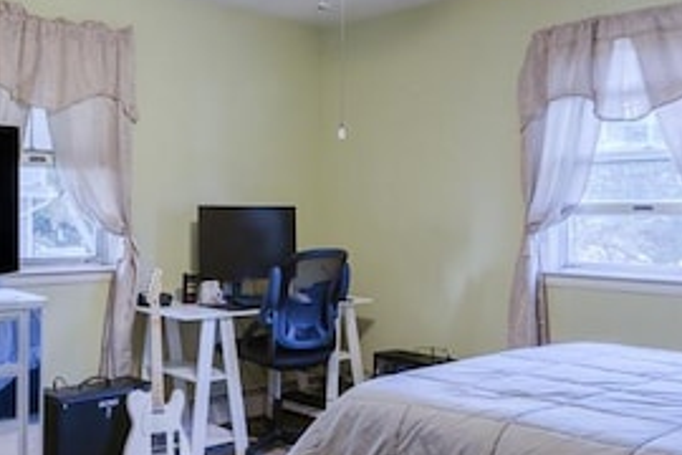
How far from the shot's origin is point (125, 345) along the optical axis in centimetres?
394

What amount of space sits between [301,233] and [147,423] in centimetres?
183

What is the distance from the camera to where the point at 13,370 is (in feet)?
9.99

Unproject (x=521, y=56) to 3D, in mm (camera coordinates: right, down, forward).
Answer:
(876, -857, 4205)

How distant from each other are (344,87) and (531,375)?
2885mm

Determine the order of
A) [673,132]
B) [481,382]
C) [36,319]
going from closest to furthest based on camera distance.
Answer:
[481,382] < [36,319] < [673,132]

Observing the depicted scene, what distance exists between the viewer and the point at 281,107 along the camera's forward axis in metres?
4.86

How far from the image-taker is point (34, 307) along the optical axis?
3.09 meters

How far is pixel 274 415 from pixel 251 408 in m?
0.26

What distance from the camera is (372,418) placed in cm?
219

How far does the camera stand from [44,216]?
12.4 ft

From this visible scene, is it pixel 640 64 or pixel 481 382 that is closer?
pixel 481 382

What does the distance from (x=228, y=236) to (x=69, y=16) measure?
4.59 feet

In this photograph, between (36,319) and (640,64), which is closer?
(36,319)

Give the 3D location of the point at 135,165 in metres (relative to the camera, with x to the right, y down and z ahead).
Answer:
(-1.08, -0.32, 4.06)

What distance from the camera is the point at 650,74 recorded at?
3740 millimetres

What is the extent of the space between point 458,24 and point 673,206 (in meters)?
1.43

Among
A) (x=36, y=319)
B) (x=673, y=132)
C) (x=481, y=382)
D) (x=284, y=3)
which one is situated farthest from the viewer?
(x=284, y=3)

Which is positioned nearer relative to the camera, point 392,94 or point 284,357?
point 284,357

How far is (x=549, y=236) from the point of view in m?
4.15

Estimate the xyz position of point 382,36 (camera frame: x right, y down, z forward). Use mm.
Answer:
(221, -1123, 4805)

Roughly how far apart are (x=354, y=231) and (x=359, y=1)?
1.36 metres

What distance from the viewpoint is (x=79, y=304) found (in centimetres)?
383
